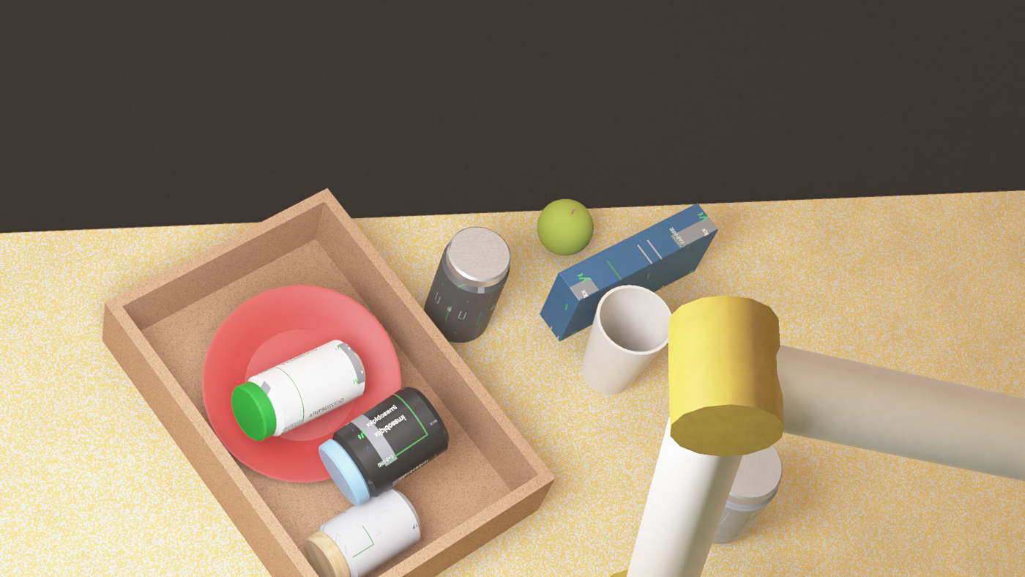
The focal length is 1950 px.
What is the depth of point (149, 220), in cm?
273.7
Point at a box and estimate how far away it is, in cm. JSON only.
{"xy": [628, 266], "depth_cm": 199.5}
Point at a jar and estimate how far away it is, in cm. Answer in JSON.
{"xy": [468, 283], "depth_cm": 190.7}
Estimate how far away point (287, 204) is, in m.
2.798
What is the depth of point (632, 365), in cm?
194.1
